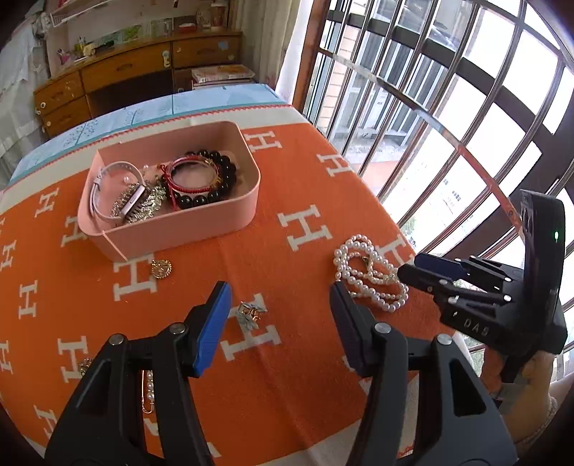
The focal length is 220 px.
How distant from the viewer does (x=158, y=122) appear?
29.8 centimetres

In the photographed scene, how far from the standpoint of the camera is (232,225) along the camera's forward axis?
0.193m

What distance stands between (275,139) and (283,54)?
51.5 cm

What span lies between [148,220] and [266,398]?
160 mm

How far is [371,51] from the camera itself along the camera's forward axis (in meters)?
0.510

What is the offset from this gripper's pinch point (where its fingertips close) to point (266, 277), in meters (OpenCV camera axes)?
(-0.012, 0.010, 0.052)

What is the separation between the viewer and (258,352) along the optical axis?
146mm

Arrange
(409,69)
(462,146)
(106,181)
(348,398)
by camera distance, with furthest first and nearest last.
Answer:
(409,69)
(462,146)
(106,181)
(348,398)

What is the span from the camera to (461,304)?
0.379 feet

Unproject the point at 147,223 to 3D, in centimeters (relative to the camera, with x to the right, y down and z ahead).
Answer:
(-10.0, -0.1, 14.4)

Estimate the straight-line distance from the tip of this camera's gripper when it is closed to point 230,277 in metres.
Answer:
0.064

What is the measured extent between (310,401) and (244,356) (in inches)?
2.49

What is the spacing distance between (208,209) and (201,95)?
0.344 metres

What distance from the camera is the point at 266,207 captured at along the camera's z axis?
0.226 meters

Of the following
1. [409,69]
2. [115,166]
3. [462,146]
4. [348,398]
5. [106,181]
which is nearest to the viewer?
[348,398]

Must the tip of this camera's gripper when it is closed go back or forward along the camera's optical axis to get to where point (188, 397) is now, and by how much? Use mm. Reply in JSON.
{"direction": "back", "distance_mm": 87}

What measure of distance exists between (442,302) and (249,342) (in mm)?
157

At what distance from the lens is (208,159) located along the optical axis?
23.5cm

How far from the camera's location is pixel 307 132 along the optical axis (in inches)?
12.81

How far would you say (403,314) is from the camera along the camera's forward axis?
17.8 cm

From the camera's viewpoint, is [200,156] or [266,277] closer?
[266,277]

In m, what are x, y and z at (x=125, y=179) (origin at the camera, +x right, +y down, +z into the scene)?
(-0.188, -0.055, 0.215)

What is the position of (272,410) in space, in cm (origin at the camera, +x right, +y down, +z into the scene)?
(-0.6, 13.8, 12.0)

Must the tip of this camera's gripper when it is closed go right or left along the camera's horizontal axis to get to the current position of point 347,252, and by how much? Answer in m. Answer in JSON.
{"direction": "right", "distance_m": 0.064}

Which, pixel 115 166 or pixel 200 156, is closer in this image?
pixel 115 166

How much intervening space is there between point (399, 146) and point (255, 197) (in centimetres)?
189.1

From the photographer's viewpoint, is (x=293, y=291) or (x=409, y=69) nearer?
(x=293, y=291)
